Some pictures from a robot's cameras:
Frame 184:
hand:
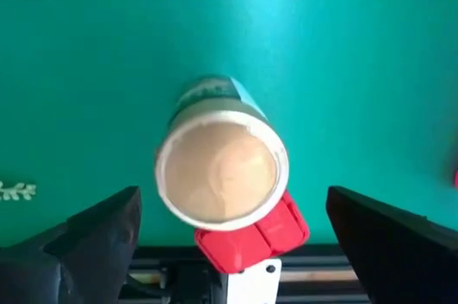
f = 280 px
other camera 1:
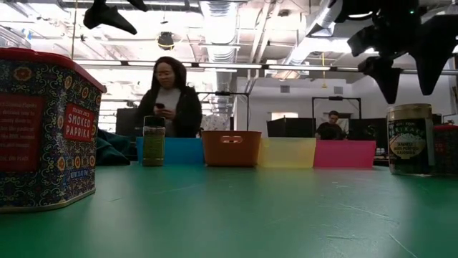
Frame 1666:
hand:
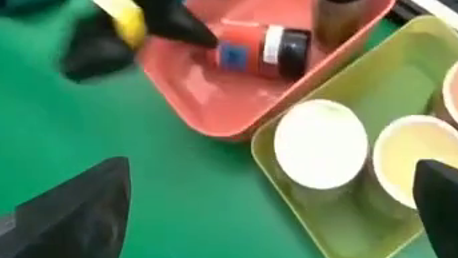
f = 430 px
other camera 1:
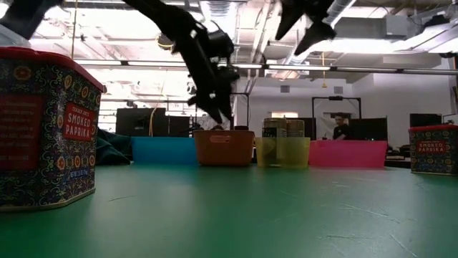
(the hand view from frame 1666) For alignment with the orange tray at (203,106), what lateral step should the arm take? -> 1.7 inches left.
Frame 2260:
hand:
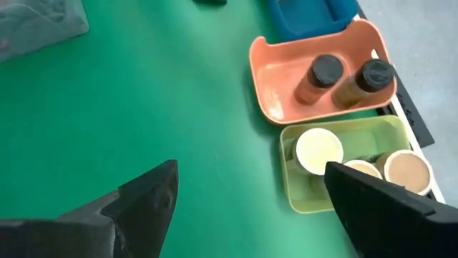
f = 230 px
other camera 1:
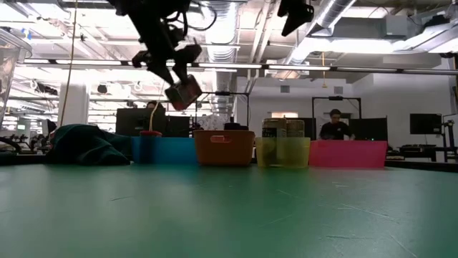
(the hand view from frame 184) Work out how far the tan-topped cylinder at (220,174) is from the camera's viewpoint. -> 4.7 inches.
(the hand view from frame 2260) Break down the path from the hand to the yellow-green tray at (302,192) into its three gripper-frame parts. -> 4.1 inches right, 7.1 inches down, 9.1 inches forward.
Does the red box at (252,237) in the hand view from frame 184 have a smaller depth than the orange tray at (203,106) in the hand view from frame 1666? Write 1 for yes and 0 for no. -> 1
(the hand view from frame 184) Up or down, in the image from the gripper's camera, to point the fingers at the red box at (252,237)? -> Down.
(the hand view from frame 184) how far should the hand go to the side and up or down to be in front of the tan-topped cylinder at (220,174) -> 0.3 inches left, 0.1 inches up.
